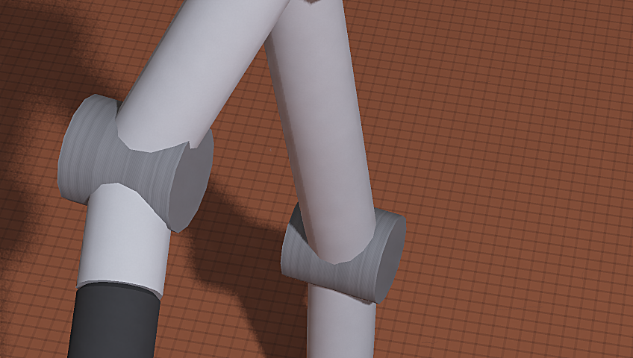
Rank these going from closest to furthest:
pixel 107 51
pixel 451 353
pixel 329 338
pixel 329 338 → pixel 451 353 → pixel 107 51

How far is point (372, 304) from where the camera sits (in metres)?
1.313

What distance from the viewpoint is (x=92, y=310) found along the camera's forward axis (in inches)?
40.26

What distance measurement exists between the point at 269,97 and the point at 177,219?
0.628 metres

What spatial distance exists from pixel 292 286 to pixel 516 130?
0.824ft

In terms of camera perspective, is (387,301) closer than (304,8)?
No

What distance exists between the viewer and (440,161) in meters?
1.624

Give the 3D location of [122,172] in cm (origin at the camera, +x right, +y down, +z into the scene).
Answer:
(-9.9, -0.3, 103.8)

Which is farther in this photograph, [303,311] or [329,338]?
[303,311]

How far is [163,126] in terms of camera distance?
1.028 meters

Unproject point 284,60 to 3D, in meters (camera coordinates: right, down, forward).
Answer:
(-0.017, -0.062, 1.060)

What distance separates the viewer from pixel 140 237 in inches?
40.70

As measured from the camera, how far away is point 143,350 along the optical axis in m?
1.024

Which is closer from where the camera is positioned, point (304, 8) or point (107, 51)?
point (304, 8)

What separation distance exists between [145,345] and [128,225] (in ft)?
0.202

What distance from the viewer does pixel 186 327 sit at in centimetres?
149.2

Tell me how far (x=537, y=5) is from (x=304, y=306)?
409 millimetres

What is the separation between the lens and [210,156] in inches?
42.49

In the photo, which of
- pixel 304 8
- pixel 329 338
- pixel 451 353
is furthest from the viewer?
pixel 451 353

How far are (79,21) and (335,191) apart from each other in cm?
61.7

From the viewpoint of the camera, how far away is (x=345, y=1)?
5.792ft

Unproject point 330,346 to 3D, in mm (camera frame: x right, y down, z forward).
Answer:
(9, 109, 1324)

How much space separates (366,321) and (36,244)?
1.122 feet
